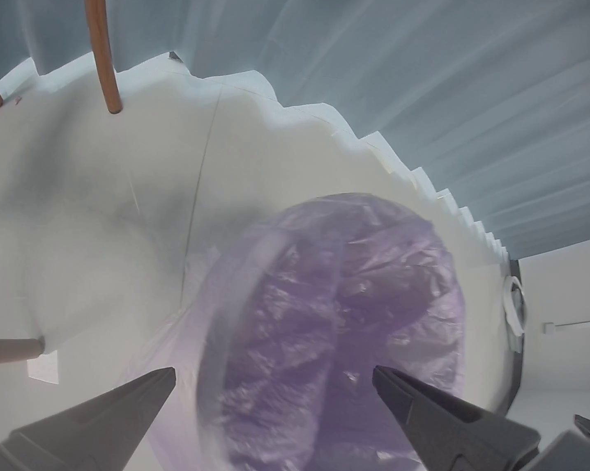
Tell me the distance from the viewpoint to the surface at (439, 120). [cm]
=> 49.0
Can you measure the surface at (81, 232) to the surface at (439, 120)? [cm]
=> 80.8
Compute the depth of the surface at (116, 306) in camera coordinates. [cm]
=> 22.2
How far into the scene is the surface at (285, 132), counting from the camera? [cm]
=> 48.3
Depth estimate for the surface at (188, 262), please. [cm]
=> 29.4
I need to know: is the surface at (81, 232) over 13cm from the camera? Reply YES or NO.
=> YES
